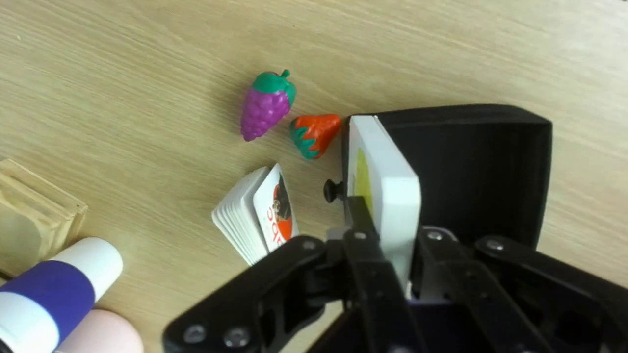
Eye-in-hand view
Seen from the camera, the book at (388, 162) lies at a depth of 14.8 cm.
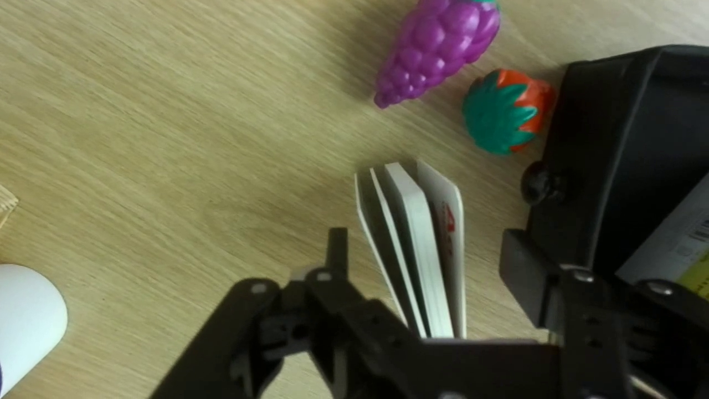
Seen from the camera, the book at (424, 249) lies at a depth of 15.5 cm.
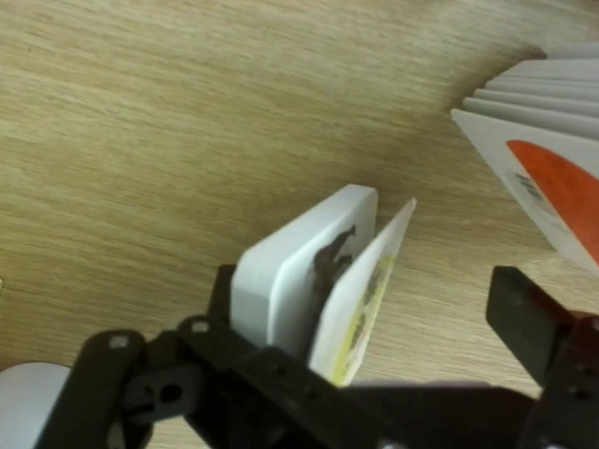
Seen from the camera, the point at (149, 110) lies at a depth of 18.1 cm.
